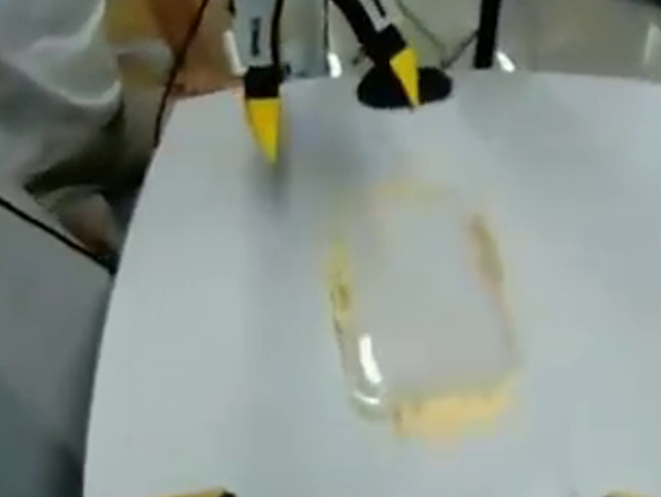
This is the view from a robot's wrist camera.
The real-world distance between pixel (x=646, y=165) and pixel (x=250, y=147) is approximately 39.0 centimeters.
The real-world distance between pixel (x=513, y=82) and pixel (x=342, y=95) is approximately 20.4 centimeters.
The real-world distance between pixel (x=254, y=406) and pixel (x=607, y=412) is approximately 20.7 centimeters.
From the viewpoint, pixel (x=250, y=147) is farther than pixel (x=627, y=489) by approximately 24.3 centimeters.
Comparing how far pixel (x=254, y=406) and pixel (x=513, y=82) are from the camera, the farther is pixel (x=513, y=82).
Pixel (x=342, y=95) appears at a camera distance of 48.8 centimeters.
